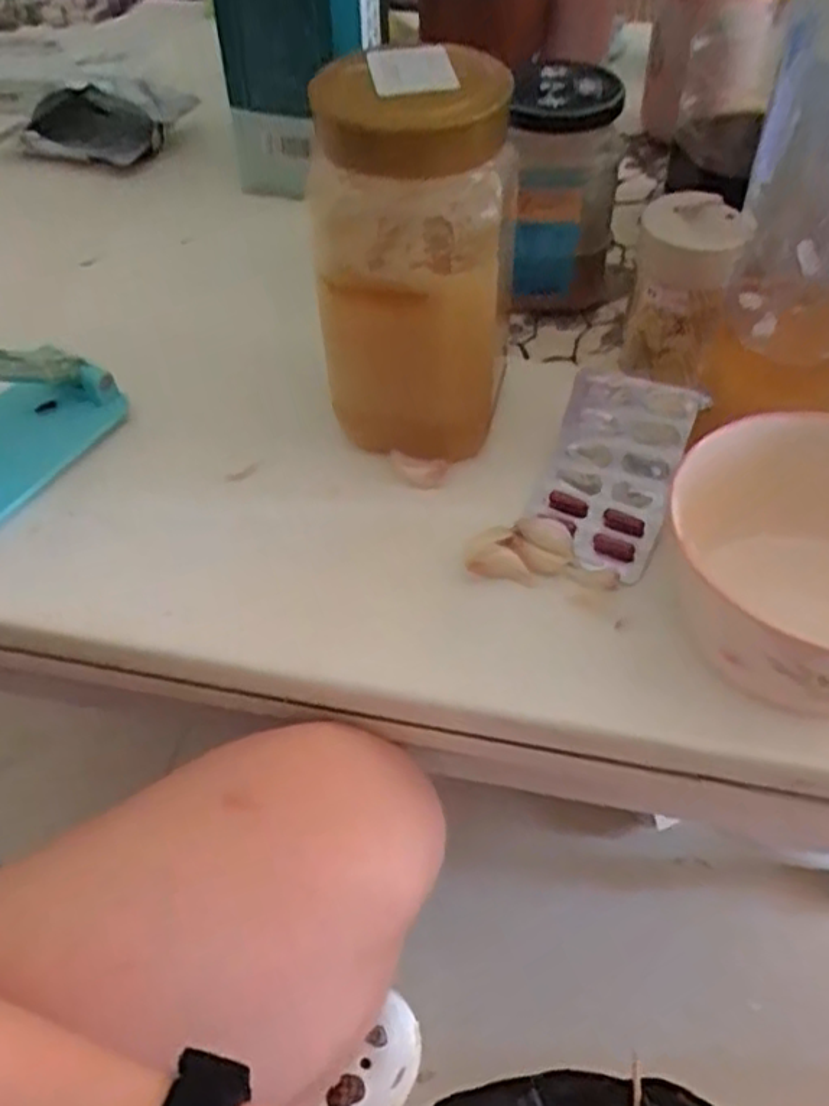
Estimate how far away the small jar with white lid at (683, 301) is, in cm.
42.3
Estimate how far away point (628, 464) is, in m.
0.36
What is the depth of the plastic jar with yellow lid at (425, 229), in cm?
37.3
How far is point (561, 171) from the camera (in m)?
0.42
